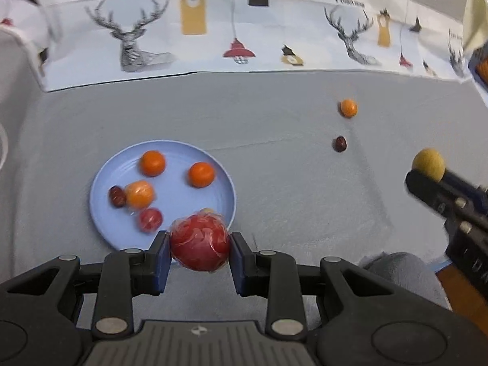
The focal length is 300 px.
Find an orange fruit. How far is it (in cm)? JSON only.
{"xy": [153, 161], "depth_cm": 43.2}
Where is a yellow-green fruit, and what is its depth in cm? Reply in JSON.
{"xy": [427, 161], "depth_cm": 16.6}
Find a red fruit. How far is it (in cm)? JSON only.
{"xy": [200, 245], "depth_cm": 14.1}
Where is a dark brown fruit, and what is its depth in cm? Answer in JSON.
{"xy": [117, 194], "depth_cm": 40.0}
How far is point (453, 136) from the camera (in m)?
0.603
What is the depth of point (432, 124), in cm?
62.0
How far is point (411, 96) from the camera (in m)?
0.681
